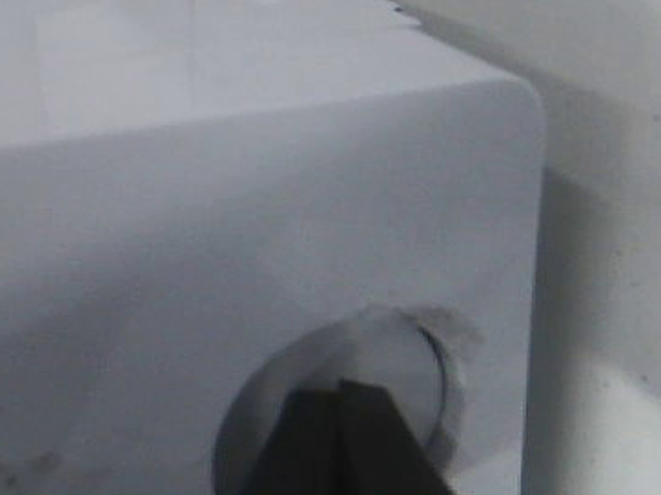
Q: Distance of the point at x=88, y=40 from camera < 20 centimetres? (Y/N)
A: Y
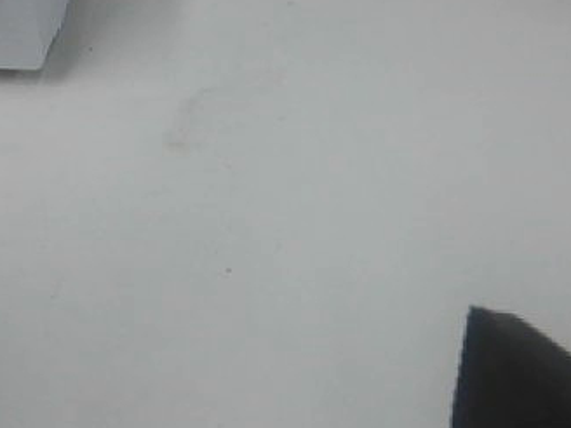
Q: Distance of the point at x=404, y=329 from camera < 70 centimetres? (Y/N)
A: Y
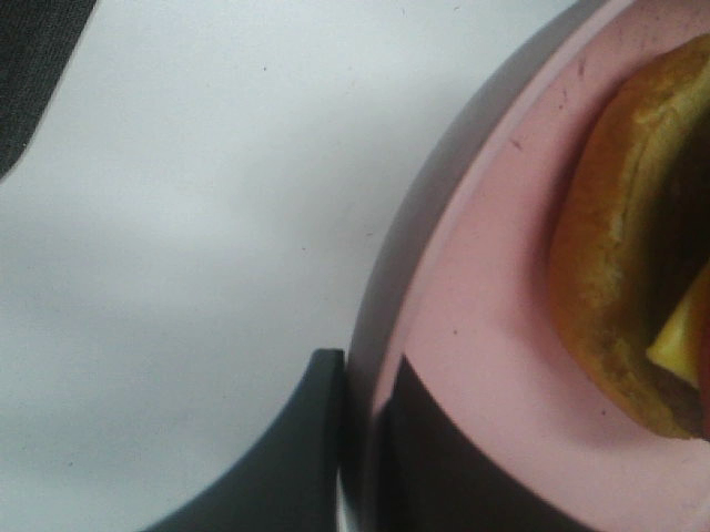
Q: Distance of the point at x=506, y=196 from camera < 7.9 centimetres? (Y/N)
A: N
